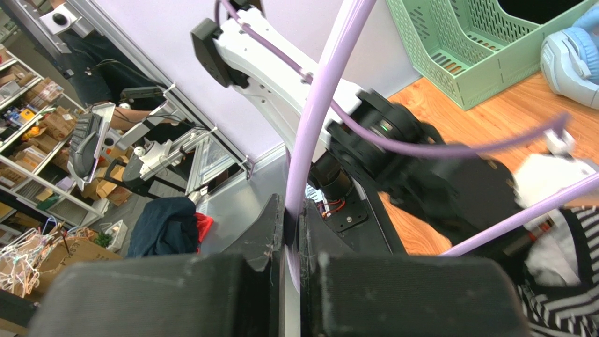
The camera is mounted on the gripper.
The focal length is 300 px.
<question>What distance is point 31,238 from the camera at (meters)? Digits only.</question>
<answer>2.981</answer>
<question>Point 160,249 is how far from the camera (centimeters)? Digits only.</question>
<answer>73.2</answer>
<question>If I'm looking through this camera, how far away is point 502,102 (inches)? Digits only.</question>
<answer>23.0</answer>
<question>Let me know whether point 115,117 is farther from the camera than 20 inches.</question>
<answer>yep</answer>
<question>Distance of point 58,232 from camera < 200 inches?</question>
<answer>yep</answer>
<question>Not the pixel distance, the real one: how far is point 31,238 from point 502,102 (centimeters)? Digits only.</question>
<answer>396.6</answer>
